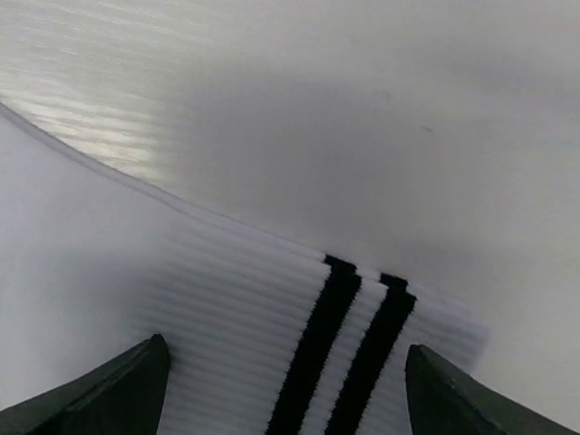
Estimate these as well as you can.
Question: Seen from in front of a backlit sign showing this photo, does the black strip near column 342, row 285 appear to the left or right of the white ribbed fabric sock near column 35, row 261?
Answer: right

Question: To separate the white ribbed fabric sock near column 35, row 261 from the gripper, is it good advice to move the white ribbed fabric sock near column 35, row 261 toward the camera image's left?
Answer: yes

